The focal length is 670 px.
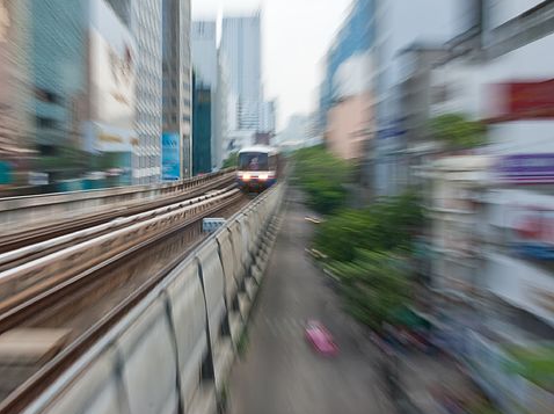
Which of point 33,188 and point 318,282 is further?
point 33,188

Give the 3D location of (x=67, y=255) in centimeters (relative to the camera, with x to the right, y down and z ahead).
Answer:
(-368, 85, 1132)

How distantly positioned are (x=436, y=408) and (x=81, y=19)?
54.4 metres

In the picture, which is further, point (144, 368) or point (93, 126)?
point (93, 126)

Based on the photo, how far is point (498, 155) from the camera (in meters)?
15.4

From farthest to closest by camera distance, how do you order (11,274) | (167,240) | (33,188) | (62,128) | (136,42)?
(136,42) > (62,128) > (33,188) > (167,240) > (11,274)

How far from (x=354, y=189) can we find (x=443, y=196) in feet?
72.3

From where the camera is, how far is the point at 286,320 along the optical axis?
10530 millimetres

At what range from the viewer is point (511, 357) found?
19.4 feet

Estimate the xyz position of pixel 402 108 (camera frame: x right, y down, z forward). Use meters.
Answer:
(6.66, -5.27, 37.40)

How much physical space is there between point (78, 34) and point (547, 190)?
47251 millimetres

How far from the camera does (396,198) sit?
57.0 ft

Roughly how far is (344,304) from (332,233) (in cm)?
396

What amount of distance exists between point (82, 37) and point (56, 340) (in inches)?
2074

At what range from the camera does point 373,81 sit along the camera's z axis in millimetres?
51481

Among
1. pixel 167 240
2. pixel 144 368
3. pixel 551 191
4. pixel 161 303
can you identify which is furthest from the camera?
pixel 167 240

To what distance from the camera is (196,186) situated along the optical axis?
57371mm

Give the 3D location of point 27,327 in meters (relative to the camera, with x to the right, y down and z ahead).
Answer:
(-2.97, 1.44, 7.58)

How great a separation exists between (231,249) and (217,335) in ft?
7.79

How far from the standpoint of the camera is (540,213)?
13.7 m

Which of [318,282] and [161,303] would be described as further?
[318,282]

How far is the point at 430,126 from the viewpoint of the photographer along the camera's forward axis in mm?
26621

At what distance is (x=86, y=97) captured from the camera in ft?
183
